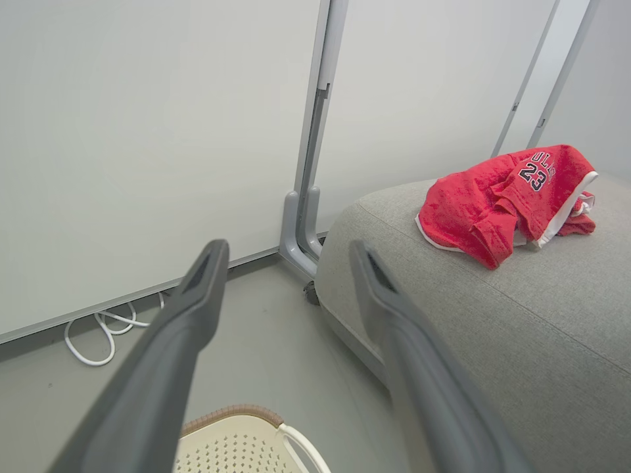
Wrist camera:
Pixel (456, 312) appears at a camera distance of 0.435 meters.
The camera is separated from pixel (373, 153) by 0.954 meters.
Looking through the camera, pixel (265, 244) is about 0.853 meters away.
The distance between the lens and pixel (255, 450) is 0.432 meters.
Pixel (523, 253) has a depth from the camera of 0.451 meters.
The image puts pixel (460, 85) at a depth of 1.055 meters.
